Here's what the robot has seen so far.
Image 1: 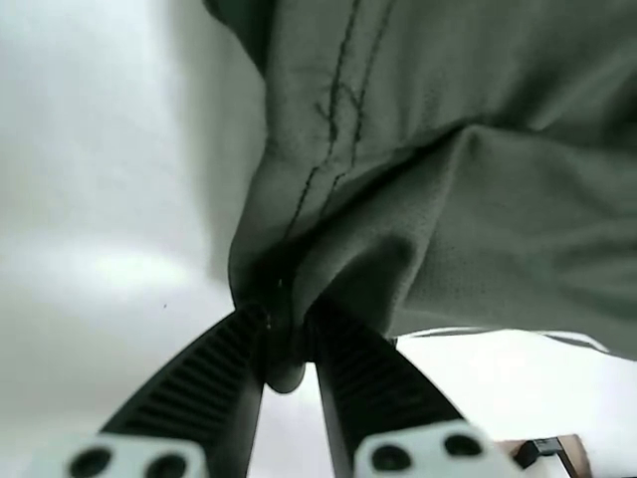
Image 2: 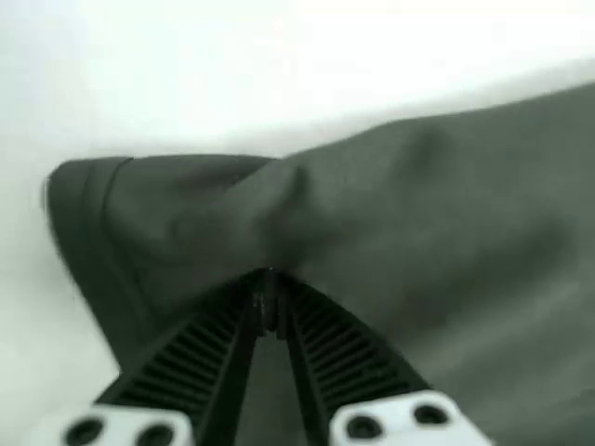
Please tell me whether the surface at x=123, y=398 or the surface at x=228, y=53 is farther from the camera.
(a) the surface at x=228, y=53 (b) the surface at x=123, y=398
a
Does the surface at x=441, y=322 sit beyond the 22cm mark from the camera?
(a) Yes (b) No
b
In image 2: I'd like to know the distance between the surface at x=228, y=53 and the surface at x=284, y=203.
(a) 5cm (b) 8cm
a
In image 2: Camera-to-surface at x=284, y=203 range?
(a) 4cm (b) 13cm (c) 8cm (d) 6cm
b
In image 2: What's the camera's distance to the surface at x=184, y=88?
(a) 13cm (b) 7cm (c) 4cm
a
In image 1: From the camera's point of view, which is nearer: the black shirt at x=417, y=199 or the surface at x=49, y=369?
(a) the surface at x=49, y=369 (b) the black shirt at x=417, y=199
b
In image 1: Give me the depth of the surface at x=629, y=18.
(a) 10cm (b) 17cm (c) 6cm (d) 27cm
a
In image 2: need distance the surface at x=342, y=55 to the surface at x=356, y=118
2cm
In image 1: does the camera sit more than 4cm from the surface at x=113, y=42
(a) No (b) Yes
b
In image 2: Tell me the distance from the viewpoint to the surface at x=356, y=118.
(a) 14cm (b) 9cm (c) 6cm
a
